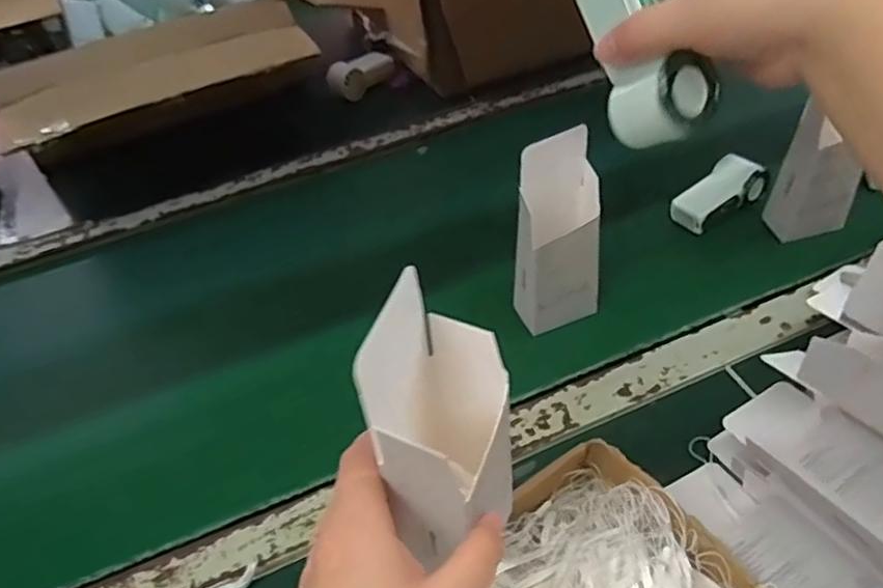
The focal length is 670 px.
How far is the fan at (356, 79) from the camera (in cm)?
85.6
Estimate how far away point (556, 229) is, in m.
0.507
